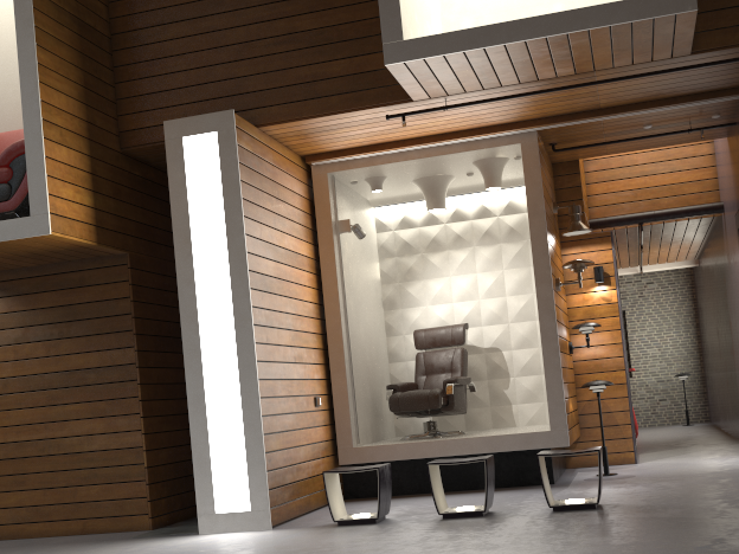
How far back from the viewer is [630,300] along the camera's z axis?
59.0 feet

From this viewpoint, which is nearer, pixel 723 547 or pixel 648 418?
pixel 723 547

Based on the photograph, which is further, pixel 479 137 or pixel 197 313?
pixel 479 137

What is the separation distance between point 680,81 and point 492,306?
327 centimetres

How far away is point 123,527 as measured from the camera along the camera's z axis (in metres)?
8.26

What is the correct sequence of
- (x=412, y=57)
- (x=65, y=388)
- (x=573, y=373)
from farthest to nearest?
(x=573, y=373) > (x=65, y=388) > (x=412, y=57)

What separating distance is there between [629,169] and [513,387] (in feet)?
10.00

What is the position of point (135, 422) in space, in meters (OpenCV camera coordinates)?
(-1.87, 1.16, 8.32)

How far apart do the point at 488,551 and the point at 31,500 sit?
457 centimetres

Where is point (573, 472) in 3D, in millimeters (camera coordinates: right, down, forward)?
(1938, 1859, 9851)

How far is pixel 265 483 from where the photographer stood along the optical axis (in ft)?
24.6

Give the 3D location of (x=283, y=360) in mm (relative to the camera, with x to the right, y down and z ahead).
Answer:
(-673, 655, 8188)

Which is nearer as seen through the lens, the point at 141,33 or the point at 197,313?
the point at 197,313

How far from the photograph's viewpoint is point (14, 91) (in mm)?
8893

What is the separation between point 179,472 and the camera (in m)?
8.81

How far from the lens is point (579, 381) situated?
410 inches

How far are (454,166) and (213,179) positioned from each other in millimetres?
2691

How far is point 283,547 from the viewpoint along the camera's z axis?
639cm

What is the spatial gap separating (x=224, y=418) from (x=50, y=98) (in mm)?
2607

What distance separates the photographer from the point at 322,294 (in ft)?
31.0

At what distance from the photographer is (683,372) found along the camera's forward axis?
57.9 feet

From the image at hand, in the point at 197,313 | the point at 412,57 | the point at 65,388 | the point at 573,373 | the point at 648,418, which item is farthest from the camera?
the point at 648,418

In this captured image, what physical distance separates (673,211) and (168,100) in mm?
5711
